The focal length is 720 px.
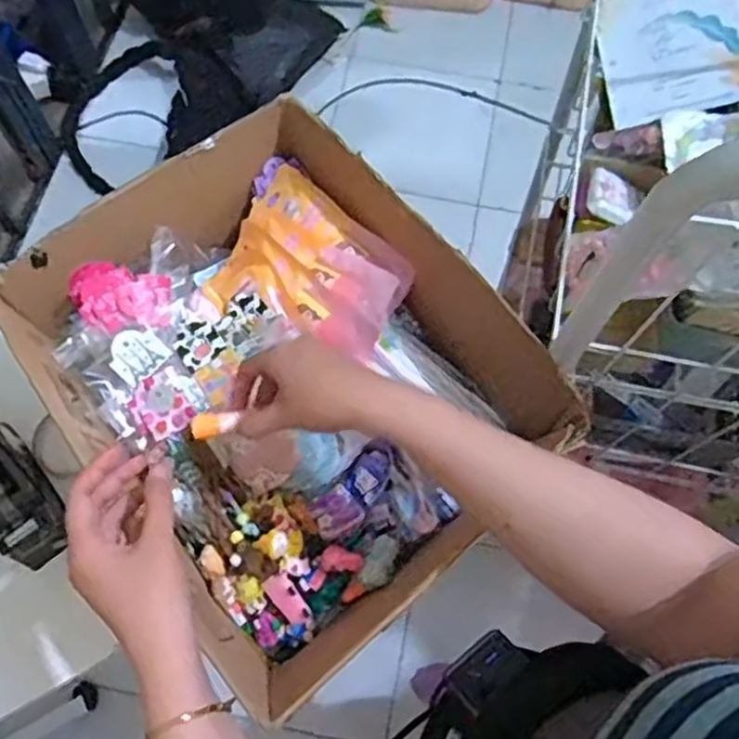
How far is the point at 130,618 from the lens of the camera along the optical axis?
421 mm

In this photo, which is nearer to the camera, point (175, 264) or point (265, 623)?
point (265, 623)

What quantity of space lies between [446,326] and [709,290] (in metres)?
0.226

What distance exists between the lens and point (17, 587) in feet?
2.437

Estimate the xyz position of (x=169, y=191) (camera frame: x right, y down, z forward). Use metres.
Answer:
(-0.184, -0.164, 0.666)

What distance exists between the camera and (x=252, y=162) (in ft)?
2.295

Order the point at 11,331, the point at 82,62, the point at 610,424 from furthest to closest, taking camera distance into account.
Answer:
the point at 82,62
the point at 610,424
the point at 11,331

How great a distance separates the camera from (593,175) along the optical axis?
0.675 meters

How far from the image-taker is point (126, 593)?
1.398 ft

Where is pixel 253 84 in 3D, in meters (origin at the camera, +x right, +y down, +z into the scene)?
(-0.271, -0.667, 1.695)

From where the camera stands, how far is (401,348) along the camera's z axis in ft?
2.237

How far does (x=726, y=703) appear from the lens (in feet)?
0.869

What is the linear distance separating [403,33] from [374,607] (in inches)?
66.99

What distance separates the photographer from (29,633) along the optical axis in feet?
2.378

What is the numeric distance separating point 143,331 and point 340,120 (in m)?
1.296

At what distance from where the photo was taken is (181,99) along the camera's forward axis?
1.743m

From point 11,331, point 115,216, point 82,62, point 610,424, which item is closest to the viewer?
point 11,331

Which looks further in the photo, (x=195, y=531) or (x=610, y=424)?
(x=610, y=424)

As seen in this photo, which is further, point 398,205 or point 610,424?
point 610,424

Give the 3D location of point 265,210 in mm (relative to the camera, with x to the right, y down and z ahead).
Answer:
(-102, -155, 703)

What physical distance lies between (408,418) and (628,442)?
0.478 meters

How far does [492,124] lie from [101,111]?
0.972 m

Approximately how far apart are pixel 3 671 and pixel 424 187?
142.2 centimetres
